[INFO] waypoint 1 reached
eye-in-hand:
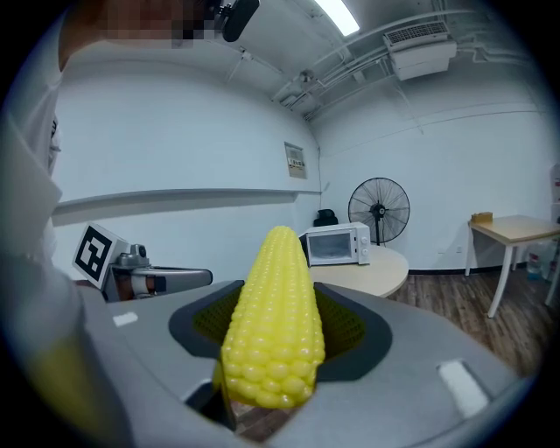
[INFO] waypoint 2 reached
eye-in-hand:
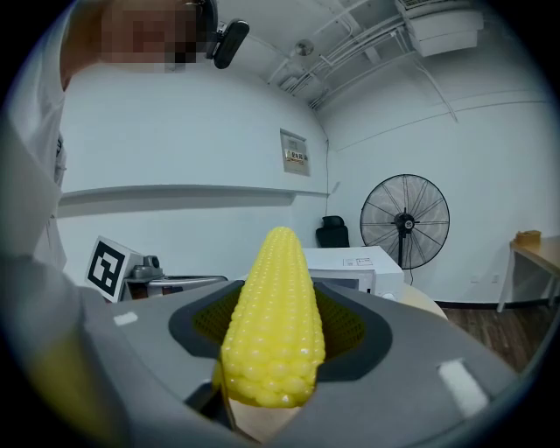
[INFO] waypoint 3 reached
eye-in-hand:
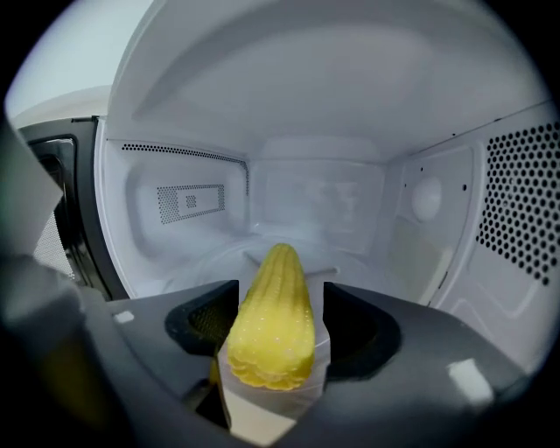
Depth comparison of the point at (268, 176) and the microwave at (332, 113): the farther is the point at (268, 176).
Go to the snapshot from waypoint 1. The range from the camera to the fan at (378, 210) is 1.37 m.
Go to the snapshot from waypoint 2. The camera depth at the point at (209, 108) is 0.89 m.
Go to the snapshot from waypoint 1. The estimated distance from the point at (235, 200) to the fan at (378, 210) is 1.66 m.
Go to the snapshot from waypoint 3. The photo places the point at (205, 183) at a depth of 0.22 m.
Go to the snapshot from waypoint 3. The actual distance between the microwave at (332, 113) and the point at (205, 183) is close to 0.23 m.
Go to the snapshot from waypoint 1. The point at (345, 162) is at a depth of 2.03 m.
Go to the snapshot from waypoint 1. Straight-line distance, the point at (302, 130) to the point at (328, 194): 1.27 m.
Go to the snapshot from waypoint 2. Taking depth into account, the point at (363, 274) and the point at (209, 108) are 1.56 m apart.
